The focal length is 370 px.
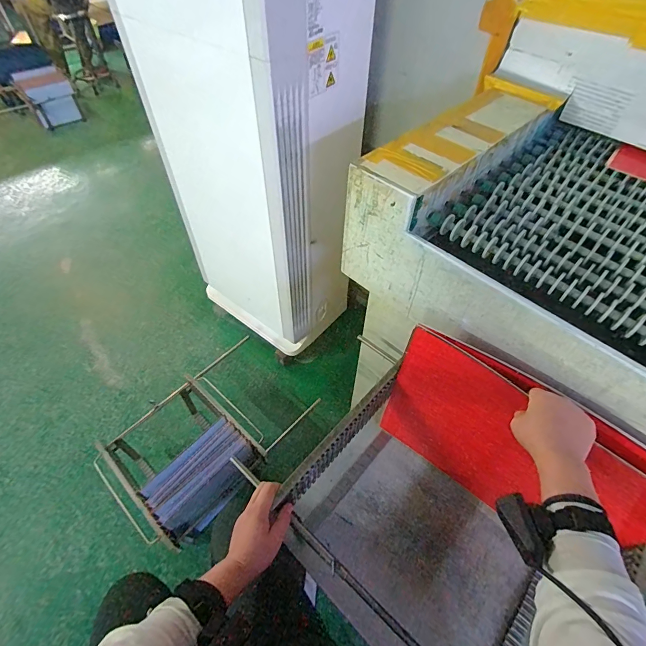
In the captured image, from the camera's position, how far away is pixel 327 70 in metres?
0.866

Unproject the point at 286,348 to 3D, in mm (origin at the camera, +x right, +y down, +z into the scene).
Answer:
(-160, 112, 1640)

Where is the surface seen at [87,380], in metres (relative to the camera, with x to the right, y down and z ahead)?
(-1.038, 0.254, 1.638)

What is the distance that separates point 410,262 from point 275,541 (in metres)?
0.519

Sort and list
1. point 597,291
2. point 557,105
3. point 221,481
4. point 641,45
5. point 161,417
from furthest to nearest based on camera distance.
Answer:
point 161,417 > point 221,481 > point 557,105 > point 641,45 > point 597,291

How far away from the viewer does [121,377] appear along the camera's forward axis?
162.8cm

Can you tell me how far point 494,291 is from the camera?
59.6 cm

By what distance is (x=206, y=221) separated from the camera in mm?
1497

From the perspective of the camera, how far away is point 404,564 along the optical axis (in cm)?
78.7

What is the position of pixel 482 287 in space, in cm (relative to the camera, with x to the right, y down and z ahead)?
(26.1, -5.8, 60.9)

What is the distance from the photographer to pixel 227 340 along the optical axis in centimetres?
175.6

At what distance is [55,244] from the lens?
2179 mm

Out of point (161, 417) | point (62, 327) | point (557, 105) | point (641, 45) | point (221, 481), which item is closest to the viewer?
point (641, 45)

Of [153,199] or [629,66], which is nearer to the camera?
[629,66]

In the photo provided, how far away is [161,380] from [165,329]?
286mm

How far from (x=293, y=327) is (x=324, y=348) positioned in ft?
1.000

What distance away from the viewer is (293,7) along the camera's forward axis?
72.0 centimetres

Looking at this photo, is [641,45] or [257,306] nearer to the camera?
[641,45]

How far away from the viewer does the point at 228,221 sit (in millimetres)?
1475

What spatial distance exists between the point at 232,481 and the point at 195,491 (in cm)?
15.1

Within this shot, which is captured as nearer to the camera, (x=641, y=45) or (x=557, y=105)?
(x=641, y=45)

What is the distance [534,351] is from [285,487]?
0.469 m

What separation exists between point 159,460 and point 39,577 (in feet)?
1.548
